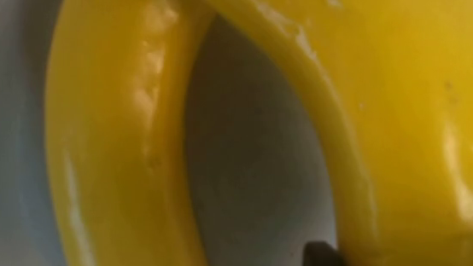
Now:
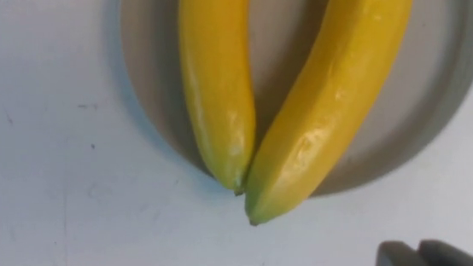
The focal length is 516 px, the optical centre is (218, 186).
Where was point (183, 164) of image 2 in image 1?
out of view
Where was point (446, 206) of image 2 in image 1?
out of view
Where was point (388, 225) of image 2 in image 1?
out of view
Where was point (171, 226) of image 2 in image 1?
out of view
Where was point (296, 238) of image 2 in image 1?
out of view
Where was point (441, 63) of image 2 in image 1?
out of view
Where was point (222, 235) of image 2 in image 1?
out of view
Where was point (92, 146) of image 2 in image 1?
out of view
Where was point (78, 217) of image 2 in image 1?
out of view
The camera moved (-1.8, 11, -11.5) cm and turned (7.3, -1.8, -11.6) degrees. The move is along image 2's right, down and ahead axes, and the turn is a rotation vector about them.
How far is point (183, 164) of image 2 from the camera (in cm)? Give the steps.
Match in image 1: out of view, so can't triangulate
Depth by eye ≈ 28.6 cm
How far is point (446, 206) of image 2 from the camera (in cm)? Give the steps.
Match in image 1: out of view, so can't triangulate
Depth by eye ≈ 26.3 cm
